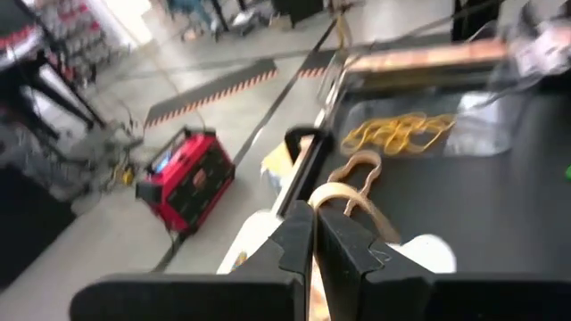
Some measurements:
**Question:** Guess how far the point at x=119, y=235 is from the lens.
**Answer:** ~1.86 m

**Question:** i need the depth for the point at x=28, y=91
**Answer:** ~2.41 m

**Question:** Which one is less deep in the scene, the point at x=305, y=102 or the point at x=167, y=61?
**Answer:** The point at x=305, y=102

**Question:** What's the depth of the point at x=503, y=41 in this frame?
**Answer:** ~0.52 m

**Question:** Let me check the distance from the point at x=119, y=235 to the point at x=305, y=102.
**Answer:** ~1.62 m

**Question:** Guess how far the point at x=148, y=114 is from the lens.
**Answer:** ~3.18 m

**Question:** I need the actual distance from the point at x=167, y=61 to the point at x=208, y=170, not the on-screen one.
**Answer:** ~3.58 m

